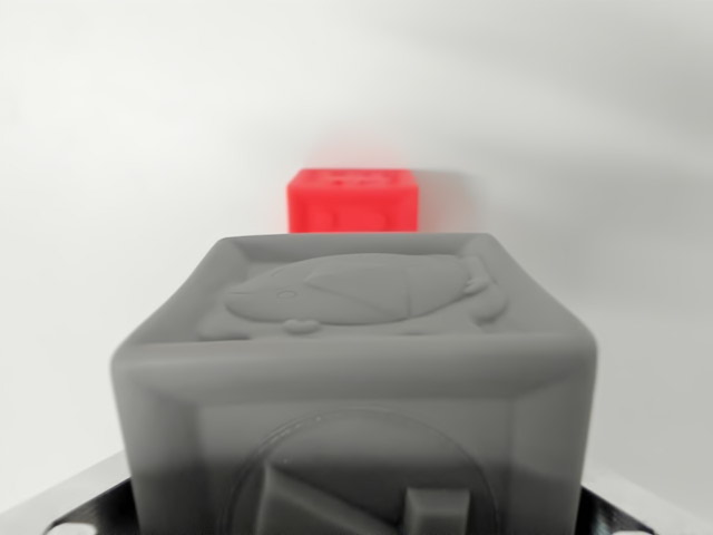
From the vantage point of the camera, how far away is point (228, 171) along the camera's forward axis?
0.28 meters

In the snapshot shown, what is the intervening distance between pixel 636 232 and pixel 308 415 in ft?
0.88

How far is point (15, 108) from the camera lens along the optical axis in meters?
0.27

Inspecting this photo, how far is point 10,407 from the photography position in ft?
1.02

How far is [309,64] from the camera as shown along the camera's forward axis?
26.2cm

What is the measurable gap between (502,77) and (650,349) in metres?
0.16

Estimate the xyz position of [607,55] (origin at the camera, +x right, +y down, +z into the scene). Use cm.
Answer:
(11.1, -9.8, 26.1)

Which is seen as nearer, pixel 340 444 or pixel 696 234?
pixel 340 444

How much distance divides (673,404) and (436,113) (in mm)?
206

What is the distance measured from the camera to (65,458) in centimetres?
32.0

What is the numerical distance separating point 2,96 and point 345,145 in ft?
0.53

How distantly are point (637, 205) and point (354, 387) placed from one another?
263 mm

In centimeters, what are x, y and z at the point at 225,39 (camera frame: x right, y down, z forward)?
(-6.4, -10.5, 25.9)

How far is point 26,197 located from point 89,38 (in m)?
0.08

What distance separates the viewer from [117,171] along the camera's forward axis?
0.905 feet

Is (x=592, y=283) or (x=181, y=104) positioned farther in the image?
(x=592, y=283)

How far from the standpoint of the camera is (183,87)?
0.869 ft

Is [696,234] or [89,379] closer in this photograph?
[696,234]

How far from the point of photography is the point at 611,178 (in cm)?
27.7

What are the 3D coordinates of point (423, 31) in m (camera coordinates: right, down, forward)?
(0.027, -0.108, 0.258)

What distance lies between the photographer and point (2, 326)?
0.979ft

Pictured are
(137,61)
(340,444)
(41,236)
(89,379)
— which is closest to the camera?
(340,444)

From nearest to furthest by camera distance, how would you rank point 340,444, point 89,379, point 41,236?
point 340,444 < point 41,236 < point 89,379
